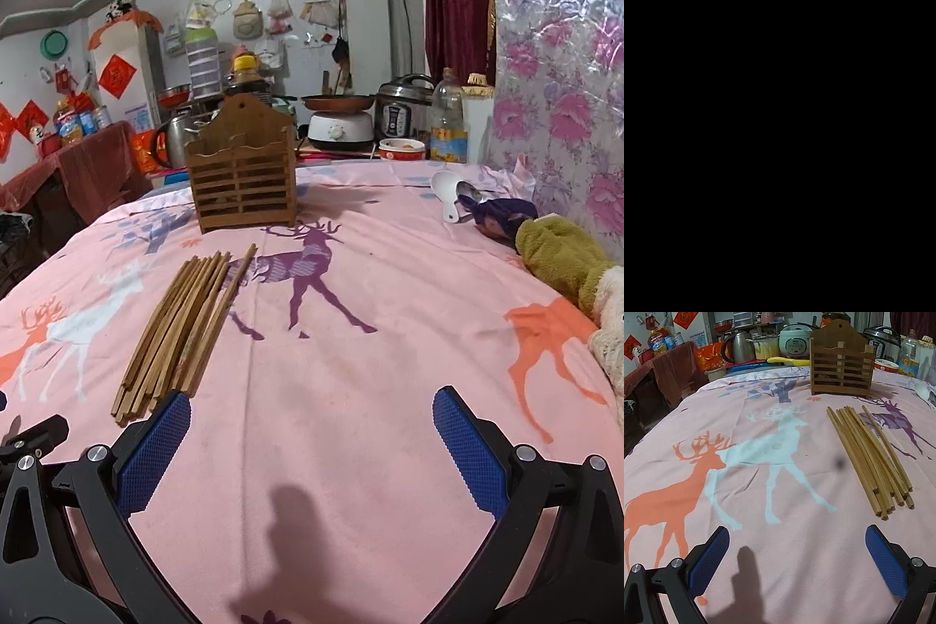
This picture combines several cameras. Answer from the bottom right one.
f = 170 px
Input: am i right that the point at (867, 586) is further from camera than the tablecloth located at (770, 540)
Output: No.
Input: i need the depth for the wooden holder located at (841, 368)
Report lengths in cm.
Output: 30.6 centimeters.
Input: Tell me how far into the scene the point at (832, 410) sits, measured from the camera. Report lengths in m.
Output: 0.280 meters.
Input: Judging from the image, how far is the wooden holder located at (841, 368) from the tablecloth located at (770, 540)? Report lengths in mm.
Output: 361 millimeters.
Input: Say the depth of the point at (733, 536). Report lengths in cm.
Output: 13.0 centimeters.
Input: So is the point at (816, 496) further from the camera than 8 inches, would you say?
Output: No.
